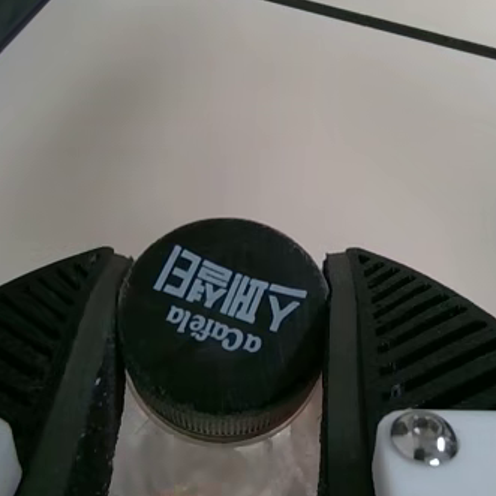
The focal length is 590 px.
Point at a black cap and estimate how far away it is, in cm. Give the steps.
Pixel: (221, 315)
Endpoints: (223, 219), (223, 439)
Size in pixels = 439 - 219 = 220 px
Real size: about 4.1 cm
Depth = focal length * real size / size in pixels = 590 * 4.1 / 220 = 11.0 cm
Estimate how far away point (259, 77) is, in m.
0.47
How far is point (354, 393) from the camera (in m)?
0.09
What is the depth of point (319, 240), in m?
0.38
